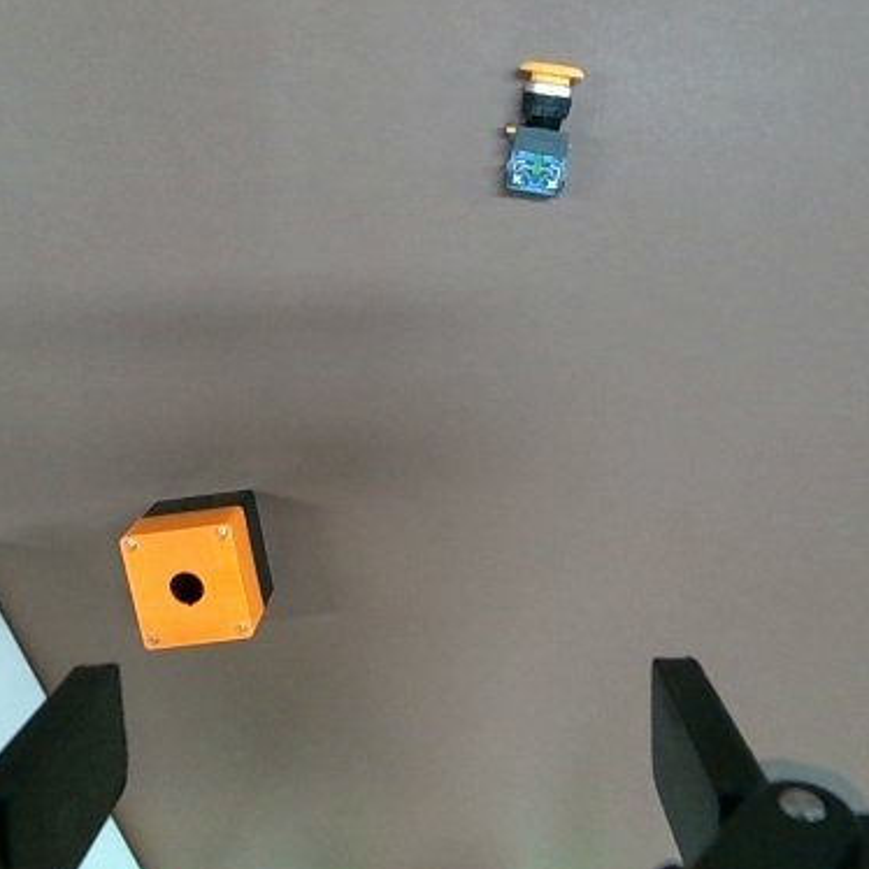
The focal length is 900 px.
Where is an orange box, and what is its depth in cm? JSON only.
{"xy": [196, 554], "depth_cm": 55.7}
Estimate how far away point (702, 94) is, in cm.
55.5
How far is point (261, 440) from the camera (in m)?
0.61
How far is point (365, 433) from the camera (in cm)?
60.4
